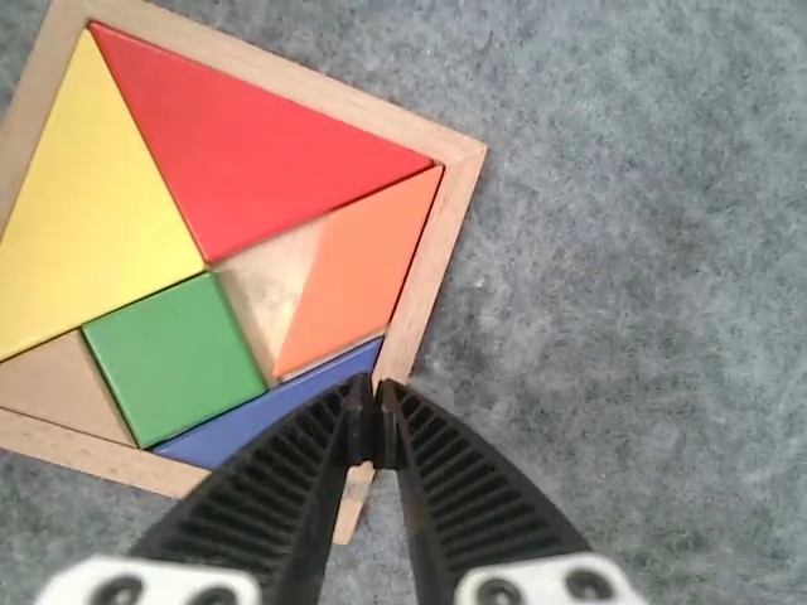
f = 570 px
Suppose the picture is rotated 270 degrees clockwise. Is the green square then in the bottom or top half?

Bottom.

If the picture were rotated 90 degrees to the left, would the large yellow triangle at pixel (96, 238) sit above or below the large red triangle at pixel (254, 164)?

Below.

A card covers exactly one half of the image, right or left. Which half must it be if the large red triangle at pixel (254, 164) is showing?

Right.

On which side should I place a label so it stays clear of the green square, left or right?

Right.

